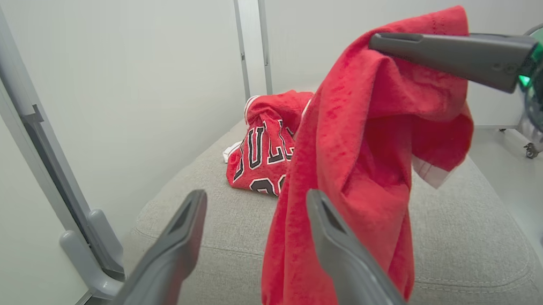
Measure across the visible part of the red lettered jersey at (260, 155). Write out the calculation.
Physical span ≈ 13.9 cm
Opposite edges: (250, 189), (281, 94)
Span in the image = √((281 − 250)² + (189 − 94)²) = 100 px
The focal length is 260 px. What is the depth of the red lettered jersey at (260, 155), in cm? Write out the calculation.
Depth = focal length × physical span ÷ span in the image = 260 × 13.9 ÷ 100 = 36.1 cm
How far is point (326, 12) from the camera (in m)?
1.168
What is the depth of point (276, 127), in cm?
35.5
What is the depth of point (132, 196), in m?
0.740
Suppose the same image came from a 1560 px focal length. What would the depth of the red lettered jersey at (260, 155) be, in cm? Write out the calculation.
Depth = focal length × physical span ÷ span in the image = 1560 × 13.9 ÷ 100 = 216.8 cm
